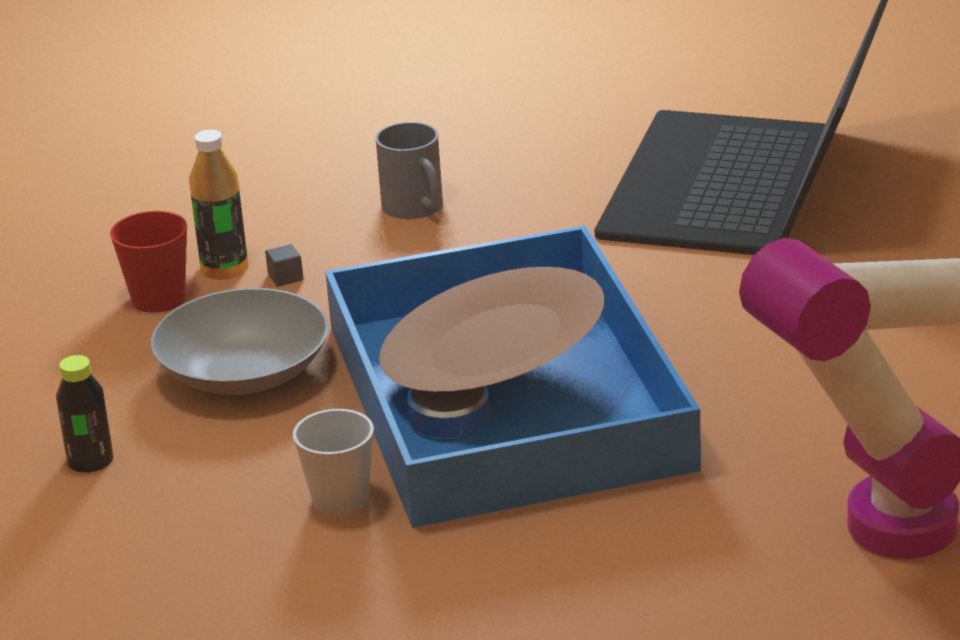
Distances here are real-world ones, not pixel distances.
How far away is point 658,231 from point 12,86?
99.1 cm

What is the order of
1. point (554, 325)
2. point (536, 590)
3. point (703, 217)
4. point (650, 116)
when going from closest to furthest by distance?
1. point (536, 590)
2. point (554, 325)
3. point (703, 217)
4. point (650, 116)

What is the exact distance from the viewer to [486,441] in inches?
100.59

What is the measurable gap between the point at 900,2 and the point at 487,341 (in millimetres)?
1099

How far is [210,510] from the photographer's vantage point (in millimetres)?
2482

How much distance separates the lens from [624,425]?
244.1 cm

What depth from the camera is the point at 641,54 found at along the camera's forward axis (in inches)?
131.57

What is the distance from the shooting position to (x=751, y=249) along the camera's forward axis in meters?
2.855

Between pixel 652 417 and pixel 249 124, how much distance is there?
977 mm

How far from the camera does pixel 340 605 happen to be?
7.665ft

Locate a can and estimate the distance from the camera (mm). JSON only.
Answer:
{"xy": [448, 412], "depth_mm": 2543}

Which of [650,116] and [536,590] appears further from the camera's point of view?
[650,116]

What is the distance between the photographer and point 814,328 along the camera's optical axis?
2.150m

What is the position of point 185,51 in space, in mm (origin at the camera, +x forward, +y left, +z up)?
(3433, 409, 373)

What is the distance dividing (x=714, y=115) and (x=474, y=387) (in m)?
0.774

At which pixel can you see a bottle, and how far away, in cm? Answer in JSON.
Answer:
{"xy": [217, 210], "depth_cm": 283.3}

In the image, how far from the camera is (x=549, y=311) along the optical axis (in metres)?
2.647

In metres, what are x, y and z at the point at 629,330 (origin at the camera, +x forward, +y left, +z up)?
(2.649, -0.160, -0.011)

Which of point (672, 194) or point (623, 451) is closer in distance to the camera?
point (623, 451)
